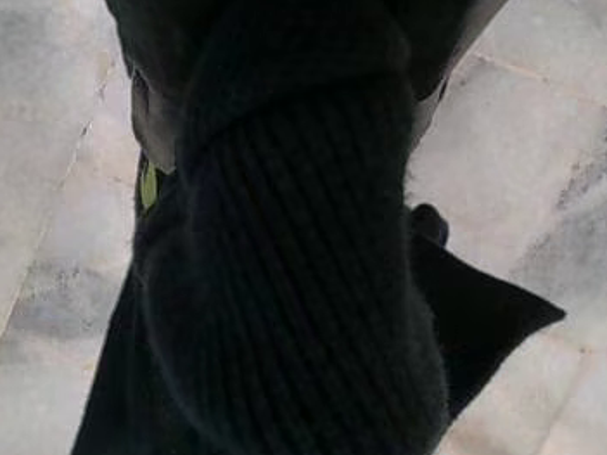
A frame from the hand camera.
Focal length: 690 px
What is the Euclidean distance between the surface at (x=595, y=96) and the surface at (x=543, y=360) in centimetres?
Taking depth into account, the surface at (x=595, y=96) and the surface at (x=543, y=360) are 28.0 centimeters apart.

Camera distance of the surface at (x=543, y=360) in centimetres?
The camera sees the surface at (x=543, y=360) at a depth of 73.9 centimeters.

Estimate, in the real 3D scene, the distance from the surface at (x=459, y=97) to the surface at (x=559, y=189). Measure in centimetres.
The distance from the surface at (x=459, y=97) to the surface at (x=559, y=189) is 14.3 centimeters.

